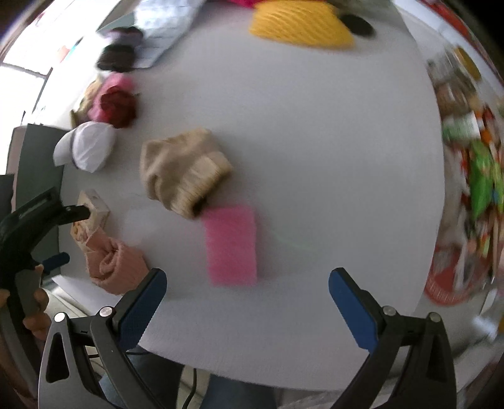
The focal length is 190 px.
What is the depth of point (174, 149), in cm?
15.9
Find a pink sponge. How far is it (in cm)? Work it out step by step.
Location: (231, 245)
Edge pixels: (206, 249), (255, 243)
Apparent size = √((255 − 206)² + (249 − 243)²) = 49 px
Real size ≈ 4.4 cm
Distance = focal length × real size / apparent size = 190 × 4.4 / 49 = 17.1 cm
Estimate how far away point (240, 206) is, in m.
0.17
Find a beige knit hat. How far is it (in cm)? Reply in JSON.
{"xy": [186, 170], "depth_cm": 16.1}
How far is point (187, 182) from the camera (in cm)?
16.2
